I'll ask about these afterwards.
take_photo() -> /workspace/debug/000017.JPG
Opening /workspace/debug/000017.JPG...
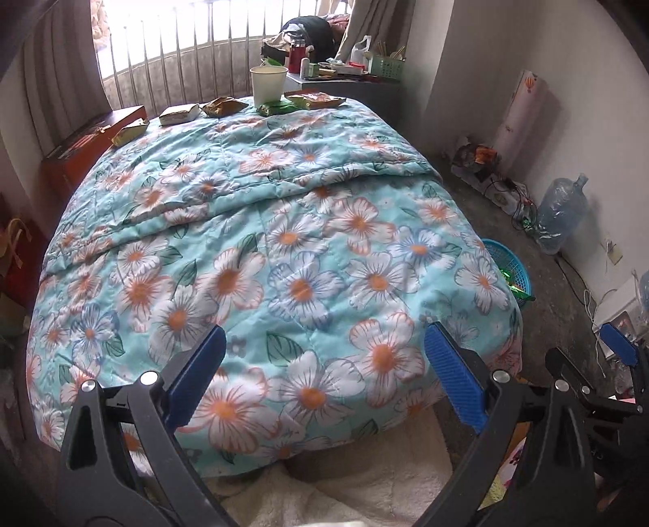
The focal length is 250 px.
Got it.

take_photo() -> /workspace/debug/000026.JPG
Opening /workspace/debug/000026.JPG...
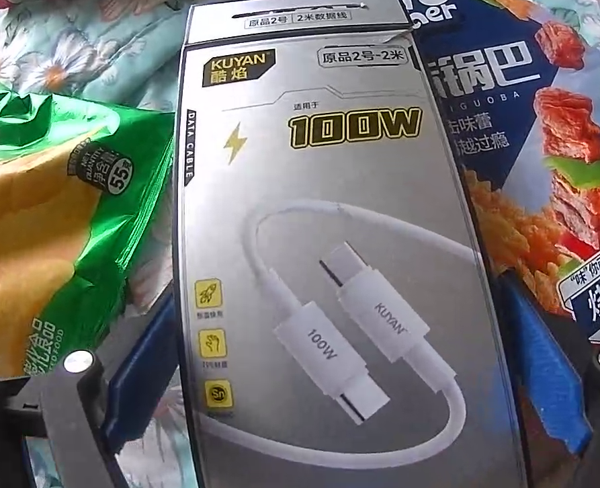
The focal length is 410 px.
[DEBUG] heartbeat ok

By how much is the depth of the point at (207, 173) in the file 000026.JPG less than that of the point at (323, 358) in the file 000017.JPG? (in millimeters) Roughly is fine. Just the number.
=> 62
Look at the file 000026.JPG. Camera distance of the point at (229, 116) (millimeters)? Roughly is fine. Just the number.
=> 116
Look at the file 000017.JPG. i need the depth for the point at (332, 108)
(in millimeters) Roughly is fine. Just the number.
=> 424
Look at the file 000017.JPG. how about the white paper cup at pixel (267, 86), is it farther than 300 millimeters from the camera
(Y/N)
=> Y
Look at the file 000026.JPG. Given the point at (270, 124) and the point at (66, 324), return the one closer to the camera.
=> point at (270, 124)
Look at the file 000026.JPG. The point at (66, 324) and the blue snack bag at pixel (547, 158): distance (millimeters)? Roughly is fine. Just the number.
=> 185
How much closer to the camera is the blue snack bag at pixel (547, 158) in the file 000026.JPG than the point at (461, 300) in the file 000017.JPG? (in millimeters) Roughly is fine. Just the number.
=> 78
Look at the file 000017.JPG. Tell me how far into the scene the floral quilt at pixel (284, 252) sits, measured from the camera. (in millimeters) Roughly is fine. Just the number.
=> 229
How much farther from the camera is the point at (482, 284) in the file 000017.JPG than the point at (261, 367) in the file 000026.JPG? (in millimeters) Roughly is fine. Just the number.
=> 124
